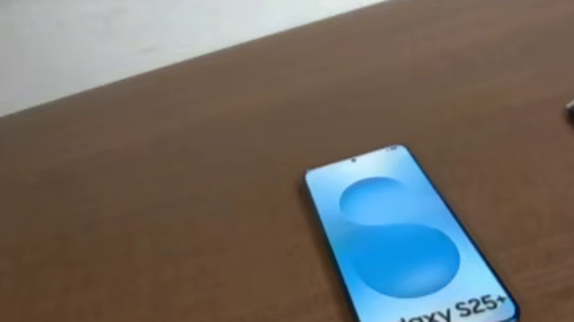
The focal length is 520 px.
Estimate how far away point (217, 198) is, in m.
0.38
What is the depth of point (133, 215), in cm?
39.5
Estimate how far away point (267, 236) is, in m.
0.34
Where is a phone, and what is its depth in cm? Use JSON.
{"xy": [431, 297], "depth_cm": 26.5}
